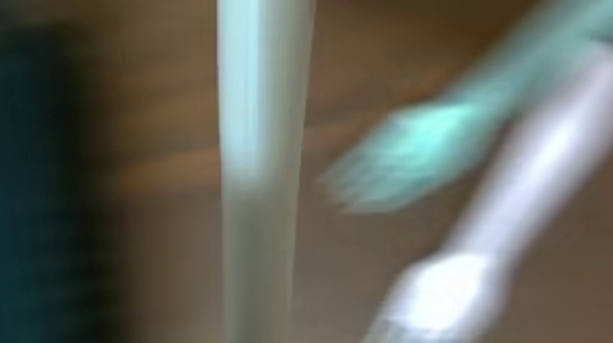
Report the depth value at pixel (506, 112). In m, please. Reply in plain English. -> The camera is separated from pixel (506, 112) by 0.286 meters.
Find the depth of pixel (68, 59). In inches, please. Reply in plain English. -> Looking through the camera, pixel (68, 59) is about 12.5 inches away.
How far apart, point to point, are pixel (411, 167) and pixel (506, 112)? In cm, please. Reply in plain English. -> Going straight from pixel (411, 167) to pixel (506, 112) covers 4.4 centimeters.
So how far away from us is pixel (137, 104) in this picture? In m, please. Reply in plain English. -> Seen from the camera, pixel (137, 104) lies at a depth of 0.310 meters.
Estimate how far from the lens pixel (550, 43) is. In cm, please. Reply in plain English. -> The camera sees pixel (550, 43) at a depth of 28.6 centimeters.
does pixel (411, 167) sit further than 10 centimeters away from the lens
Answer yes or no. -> yes
